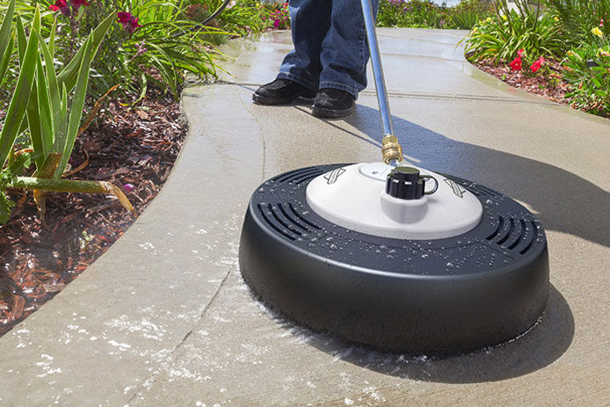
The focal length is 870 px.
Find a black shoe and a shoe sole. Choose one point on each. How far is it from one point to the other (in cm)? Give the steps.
Black shoe: at (281, 92), depth ≈ 260.4 cm
Shoe sole: at (278, 100), depth ≈ 259.4 cm
Difference in the image plane ≈ 2.7 cm
Depth difference = 260.4 - 259.4 = 1.0 cm
Distance = √(difference in the image plane² + depth difference²) = √(2.7² + 1.0²) = 2.9 cm
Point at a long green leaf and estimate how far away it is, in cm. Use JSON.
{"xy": [76, 109], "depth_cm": 175.9}
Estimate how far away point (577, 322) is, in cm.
154.8
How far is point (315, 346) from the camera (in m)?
1.47
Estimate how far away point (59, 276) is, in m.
1.66
